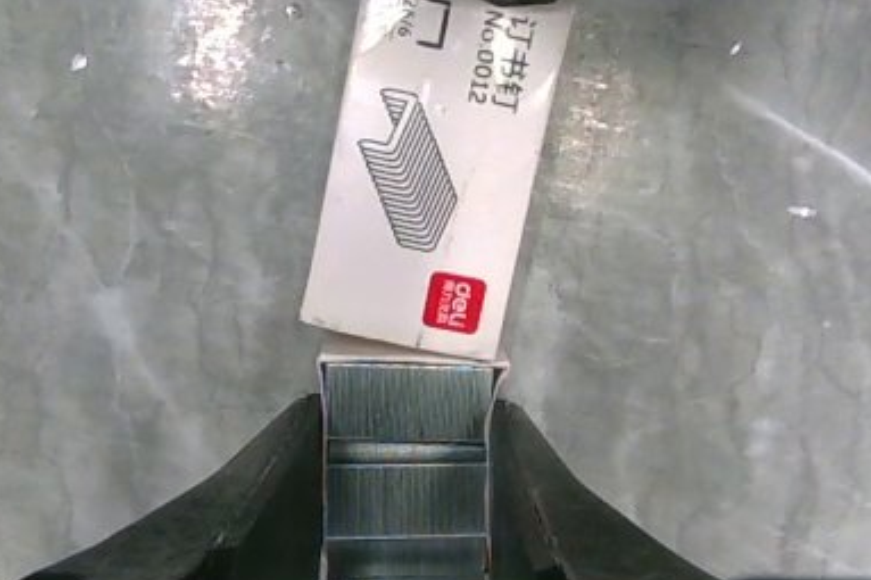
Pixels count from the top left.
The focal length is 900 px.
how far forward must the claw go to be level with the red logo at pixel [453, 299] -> 0.9 centimetres from the fingertips.
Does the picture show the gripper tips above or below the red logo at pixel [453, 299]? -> In the picture, the gripper tips are below the red logo at pixel [453, 299].
